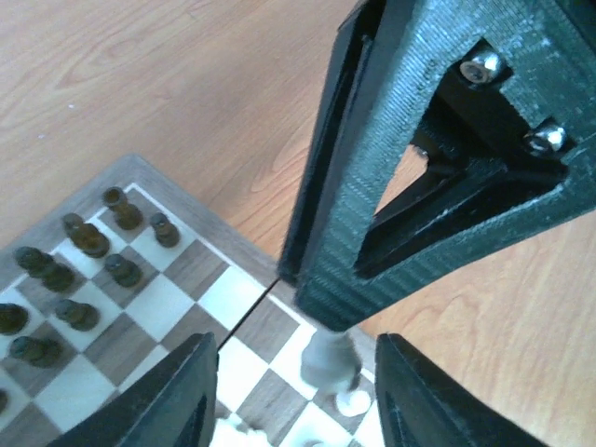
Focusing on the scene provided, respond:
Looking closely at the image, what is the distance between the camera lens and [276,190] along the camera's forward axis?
0.289 metres

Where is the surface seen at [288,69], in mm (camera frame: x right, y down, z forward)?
(-6, -149, 346)

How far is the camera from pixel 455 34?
0.062m

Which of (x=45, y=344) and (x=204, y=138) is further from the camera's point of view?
(x=204, y=138)

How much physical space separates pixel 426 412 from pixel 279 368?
0.161 m

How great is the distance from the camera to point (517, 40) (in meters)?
0.062

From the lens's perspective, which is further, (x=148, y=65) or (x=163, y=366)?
(x=148, y=65)

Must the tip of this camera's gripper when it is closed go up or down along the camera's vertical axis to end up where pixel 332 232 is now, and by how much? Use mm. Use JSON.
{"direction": "up", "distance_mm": 33}

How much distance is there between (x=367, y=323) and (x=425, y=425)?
0.640 feet

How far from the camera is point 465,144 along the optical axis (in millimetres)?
103

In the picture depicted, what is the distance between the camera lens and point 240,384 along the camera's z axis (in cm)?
20.4

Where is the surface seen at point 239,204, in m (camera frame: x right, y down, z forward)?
(-0.042, -0.016, 0.281)

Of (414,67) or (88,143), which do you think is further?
(88,143)

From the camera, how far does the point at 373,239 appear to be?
0.101m

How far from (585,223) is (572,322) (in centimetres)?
9.3

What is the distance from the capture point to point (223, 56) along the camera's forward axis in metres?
0.346

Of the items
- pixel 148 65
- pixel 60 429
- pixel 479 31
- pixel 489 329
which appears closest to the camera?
pixel 479 31

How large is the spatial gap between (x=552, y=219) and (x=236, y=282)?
0.180 metres

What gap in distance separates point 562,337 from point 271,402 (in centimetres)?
21.5

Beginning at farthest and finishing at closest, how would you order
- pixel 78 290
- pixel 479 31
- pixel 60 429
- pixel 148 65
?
pixel 148 65
pixel 78 290
pixel 60 429
pixel 479 31

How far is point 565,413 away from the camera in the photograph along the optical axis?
23.9 cm

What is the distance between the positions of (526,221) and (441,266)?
20mm

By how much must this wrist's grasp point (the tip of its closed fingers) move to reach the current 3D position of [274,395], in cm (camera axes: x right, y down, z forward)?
(-1.2, 6.1, 10.9)

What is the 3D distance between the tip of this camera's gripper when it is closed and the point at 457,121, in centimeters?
7.7

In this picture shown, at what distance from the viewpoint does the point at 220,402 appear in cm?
19.9

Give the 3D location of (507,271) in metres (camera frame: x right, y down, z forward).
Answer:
(0.164, 0.036, 0.279)

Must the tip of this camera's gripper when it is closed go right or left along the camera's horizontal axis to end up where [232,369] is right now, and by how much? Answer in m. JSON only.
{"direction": "left", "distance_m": 0.036}
